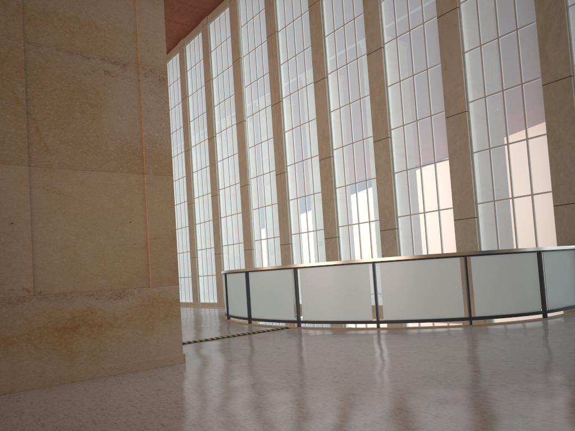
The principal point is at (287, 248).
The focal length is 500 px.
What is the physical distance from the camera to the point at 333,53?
2142 cm

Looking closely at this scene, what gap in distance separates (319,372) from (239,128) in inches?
855

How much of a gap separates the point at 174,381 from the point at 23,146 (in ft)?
14.5

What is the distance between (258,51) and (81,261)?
67.6ft

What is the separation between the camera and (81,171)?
8450mm

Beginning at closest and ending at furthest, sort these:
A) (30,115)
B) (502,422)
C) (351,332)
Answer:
(502,422) < (30,115) < (351,332)

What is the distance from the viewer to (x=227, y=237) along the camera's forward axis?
28.8m

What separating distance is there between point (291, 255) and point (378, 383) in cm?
1745

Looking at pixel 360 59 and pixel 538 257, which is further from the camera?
pixel 360 59

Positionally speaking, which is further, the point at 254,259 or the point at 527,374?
the point at 254,259

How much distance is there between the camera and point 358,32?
66.4 feet

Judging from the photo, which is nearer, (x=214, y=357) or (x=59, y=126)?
(x=59, y=126)

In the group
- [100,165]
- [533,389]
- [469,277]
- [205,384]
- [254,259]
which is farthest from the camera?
[254,259]

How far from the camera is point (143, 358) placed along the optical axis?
881cm

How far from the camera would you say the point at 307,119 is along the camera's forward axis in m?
22.9

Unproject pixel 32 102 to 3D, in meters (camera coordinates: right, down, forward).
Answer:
(-4.15, -2.36, 8.08)

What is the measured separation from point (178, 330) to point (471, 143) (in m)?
11.8

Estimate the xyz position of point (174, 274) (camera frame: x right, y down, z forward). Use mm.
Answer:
(-2107, 488, 9299)

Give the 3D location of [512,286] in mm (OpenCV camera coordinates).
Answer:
(5414, 926, 11963)

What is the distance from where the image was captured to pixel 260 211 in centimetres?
2612

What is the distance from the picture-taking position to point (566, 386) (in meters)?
5.83

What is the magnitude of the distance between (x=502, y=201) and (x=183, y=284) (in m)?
23.1

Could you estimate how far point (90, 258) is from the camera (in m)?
8.43
